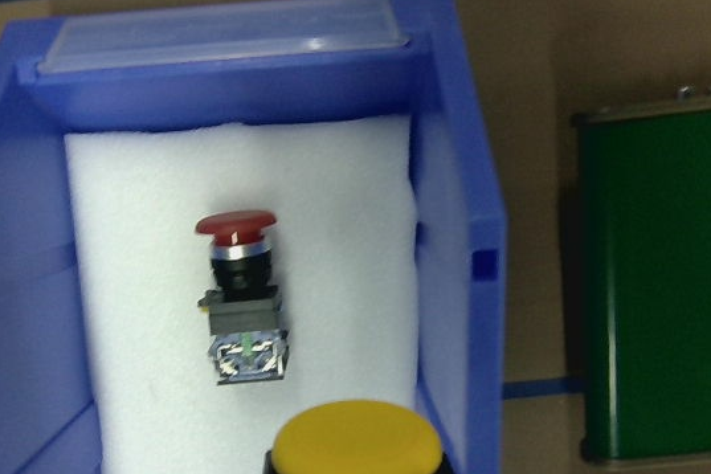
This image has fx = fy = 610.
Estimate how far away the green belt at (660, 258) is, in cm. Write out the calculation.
Real span ≈ 16.1 cm
Opposite edges: (657, 105), (664, 455)
Span in pixels = √((664 - 657)² + (455 - 105)²) = 350 px
Distance = focal length × real span / span in pixels = 610 × 16.1 / 350 = 28.1 cm
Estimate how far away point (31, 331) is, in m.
0.276
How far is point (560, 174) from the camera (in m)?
0.334
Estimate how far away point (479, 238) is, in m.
0.206
